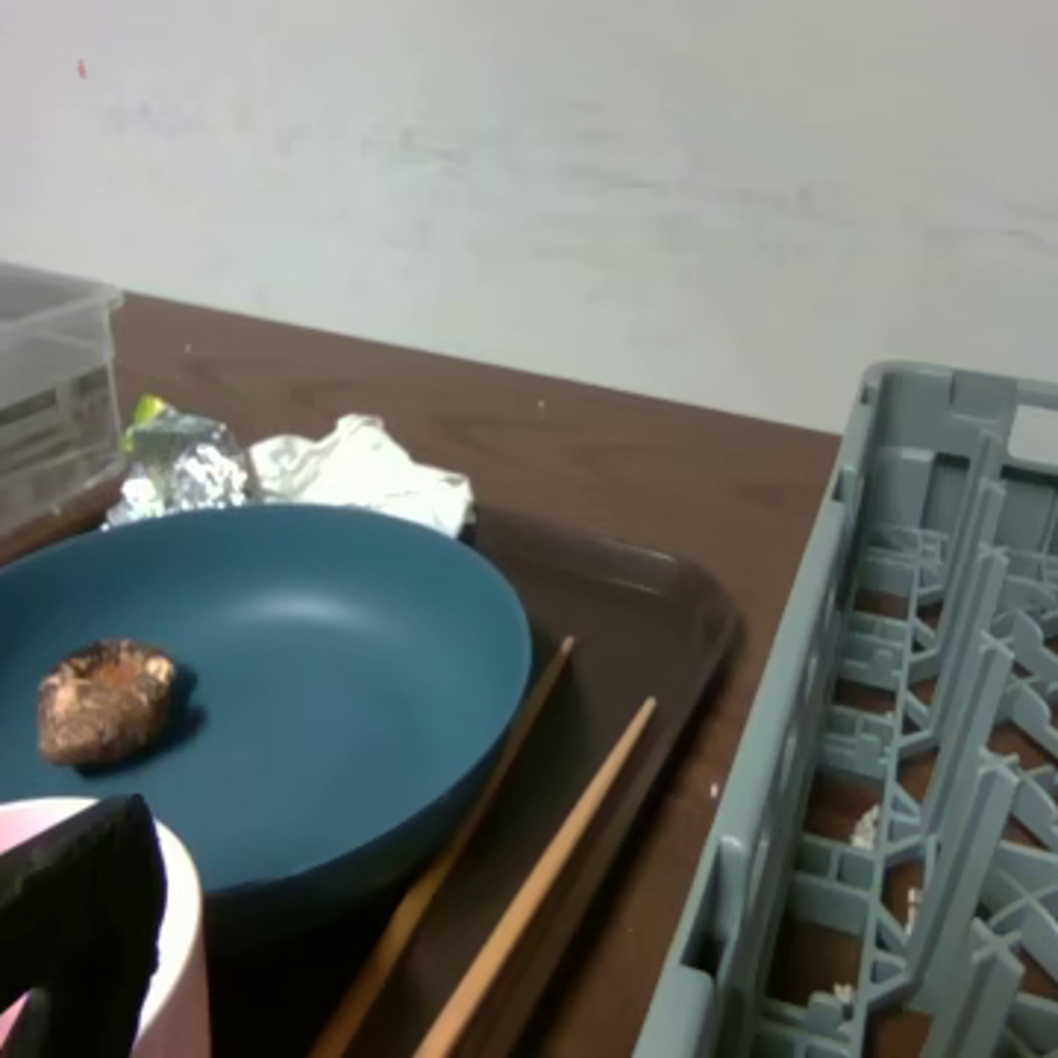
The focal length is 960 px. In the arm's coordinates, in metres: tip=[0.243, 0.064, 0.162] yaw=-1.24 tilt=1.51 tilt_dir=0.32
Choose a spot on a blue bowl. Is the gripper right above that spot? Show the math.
Blue bowl: pixel (336, 621)
Spot straight below the gripper: below the picture
Offset right in the picture: about -0.125 m
Offset up in the picture: about 0.255 m
Picture right, in the arm's axes = (cos(yaw), sin(yaw)) = (cos(-1.24), sin(-1.24)) = (0.325, -0.946)
Picture up, in the arm's axes = (-sin(yaw), cos(yaw)) = (0.946, 0.325)
Move = offset right * picture right + offset up * picture up = -0.125 * (0.325, -0.946) + 0.255 * (0.946, 0.325) = (0.201, 0.201) m
Target = tip + move = (0.243, 0.064) + (0.201, 0.201) = (0.444, 0.265) m
Length of the move = sqrt(0.201^2 + 0.201^2) = 0.284 m
Lined up (within 0.02 m)? 0.284 >= 0.02, so no
